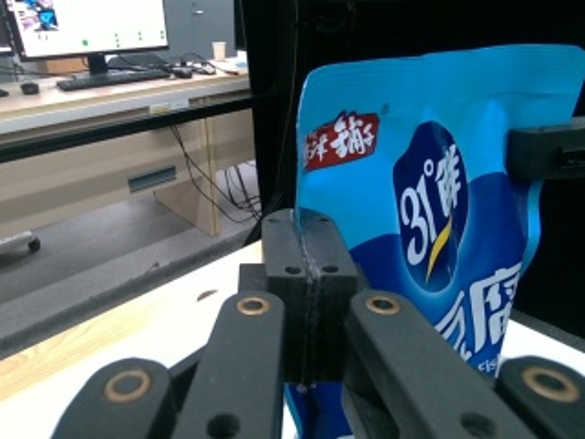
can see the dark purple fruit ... no
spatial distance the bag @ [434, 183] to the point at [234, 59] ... 204 centimetres
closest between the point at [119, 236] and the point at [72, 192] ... the point at [72, 192]
